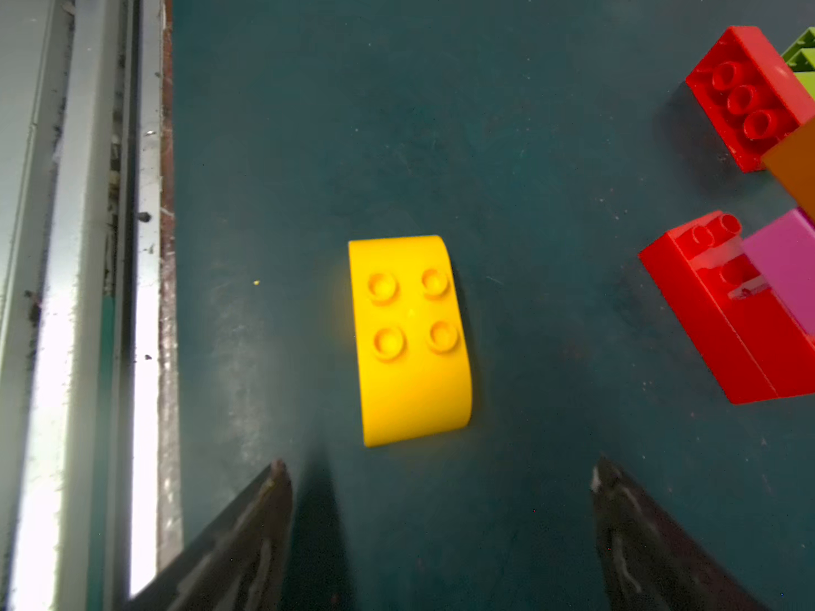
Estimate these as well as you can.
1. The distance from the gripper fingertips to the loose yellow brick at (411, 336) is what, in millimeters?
37
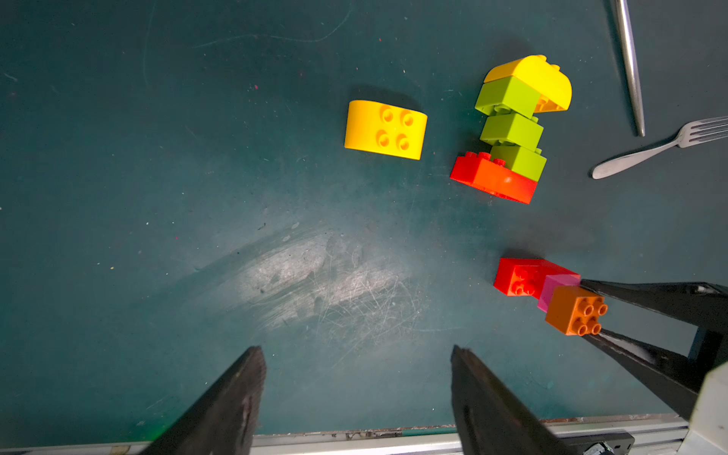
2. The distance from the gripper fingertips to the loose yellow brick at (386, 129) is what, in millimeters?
143
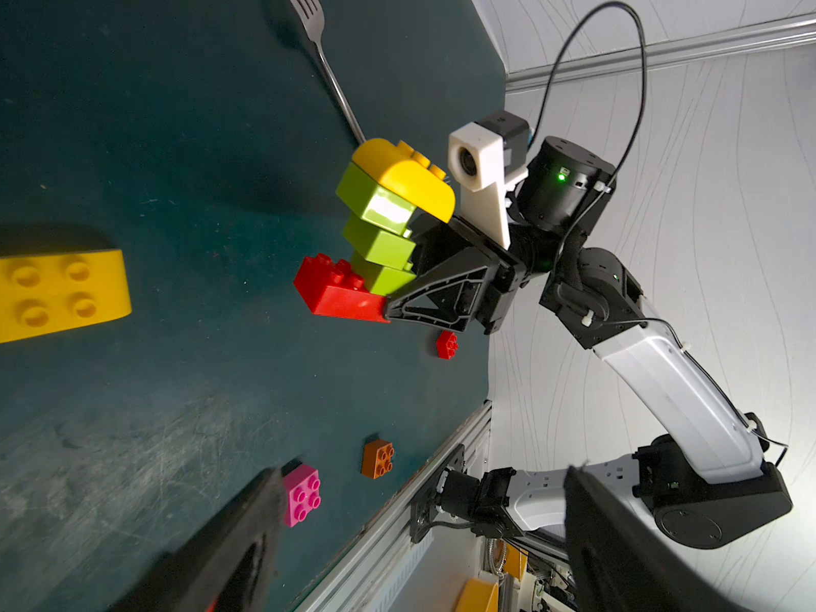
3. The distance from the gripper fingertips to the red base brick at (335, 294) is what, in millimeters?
136
